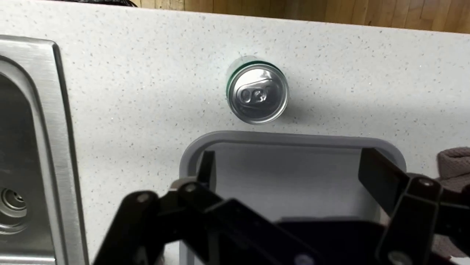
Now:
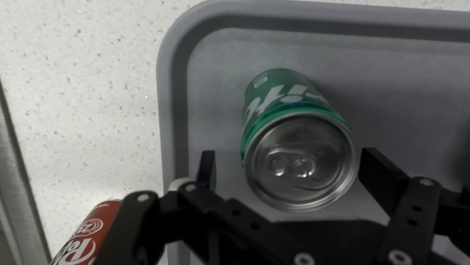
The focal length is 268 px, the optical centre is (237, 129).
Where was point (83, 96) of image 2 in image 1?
[130, 180]
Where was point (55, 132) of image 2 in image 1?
[108, 202]
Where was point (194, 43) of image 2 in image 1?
[201, 151]
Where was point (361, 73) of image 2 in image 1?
[297, 164]
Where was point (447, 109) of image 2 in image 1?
[348, 183]
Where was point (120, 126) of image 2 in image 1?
hidden
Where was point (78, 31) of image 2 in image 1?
[132, 144]
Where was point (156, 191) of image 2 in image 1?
hidden
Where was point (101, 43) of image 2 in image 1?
[145, 150]
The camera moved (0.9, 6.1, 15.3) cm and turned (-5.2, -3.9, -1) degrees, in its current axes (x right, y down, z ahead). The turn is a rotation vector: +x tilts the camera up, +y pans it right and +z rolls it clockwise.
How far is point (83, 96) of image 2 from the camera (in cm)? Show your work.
In image 1: (130, 180)
Lens distortion: small
With the camera's turn undone = (130, 180) rotated by (5.2, 3.9, 1) degrees = (151, 153)
Shift in x = 151 - 83 = 68 px
Pixels from centre = 151 - 237 = -86 px
Depth = (focal length · move right - pixels from centre · move ahead) / shift = (268 · 0.9 - (-86) · 15.3) / 68 = (241.2 - (-1315.8)) / 68 = 1557 / 68 = 22.9 cm
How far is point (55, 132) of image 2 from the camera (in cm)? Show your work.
In image 1: (108, 202)
Lens distortion: small
With the camera's turn undone = (108, 202) rotated by (5.2, 3.9, 1) degrees = (131, 173)
Shift in x = 131 - 55 = 76 px
Pixels from centre = 131 - 237 = -106 px
Depth = (focal length · move right - pixels from centre · move ahead) / shift = (268 · 0.9 - (-106) · 15.3) / 76 = (241.2 - (-1621.8)) / 76 = 1863 / 76 = 24.5 cm
